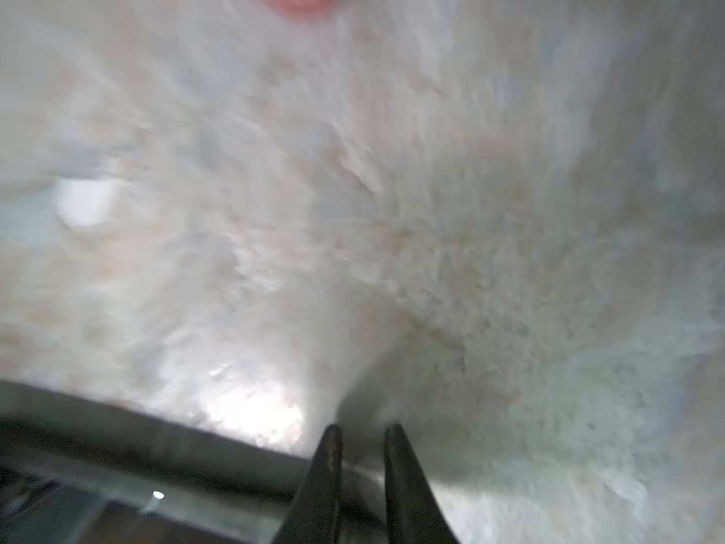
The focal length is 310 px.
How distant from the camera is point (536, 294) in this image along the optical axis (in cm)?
8.8

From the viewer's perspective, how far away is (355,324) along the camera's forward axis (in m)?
0.093

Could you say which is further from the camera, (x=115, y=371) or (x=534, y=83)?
(x=115, y=371)

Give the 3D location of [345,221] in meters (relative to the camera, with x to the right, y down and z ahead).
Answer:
(-0.005, -0.014, 0.089)

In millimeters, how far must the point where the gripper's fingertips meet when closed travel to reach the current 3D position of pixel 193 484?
58

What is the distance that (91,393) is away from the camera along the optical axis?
103mm

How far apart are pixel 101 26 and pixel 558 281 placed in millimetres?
147

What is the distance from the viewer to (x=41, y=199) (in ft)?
0.312

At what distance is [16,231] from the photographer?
0.097m

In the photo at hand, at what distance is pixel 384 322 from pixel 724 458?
10.6 cm

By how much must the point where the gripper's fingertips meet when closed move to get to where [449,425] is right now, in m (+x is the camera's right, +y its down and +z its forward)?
(0.028, -0.005, 0.000)

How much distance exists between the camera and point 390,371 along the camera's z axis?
0.309ft

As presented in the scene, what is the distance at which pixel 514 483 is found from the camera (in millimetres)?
96

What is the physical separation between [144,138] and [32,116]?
0.117ft

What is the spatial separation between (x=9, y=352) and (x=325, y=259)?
11.2 cm

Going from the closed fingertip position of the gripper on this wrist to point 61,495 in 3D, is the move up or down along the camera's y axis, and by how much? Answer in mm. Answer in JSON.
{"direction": "down", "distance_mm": 22}

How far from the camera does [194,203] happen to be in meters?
0.092

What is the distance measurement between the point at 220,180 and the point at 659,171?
12.1 centimetres

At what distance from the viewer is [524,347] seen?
0.295 feet

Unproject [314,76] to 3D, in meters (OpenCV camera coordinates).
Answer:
(-0.013, -0.051, 0.084)

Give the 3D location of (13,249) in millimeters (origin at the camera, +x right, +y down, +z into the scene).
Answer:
(-112, -7, 98)

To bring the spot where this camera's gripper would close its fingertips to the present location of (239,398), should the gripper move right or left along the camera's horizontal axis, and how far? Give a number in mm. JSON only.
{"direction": "left", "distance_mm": 39}

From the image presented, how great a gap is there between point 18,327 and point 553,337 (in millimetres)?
170
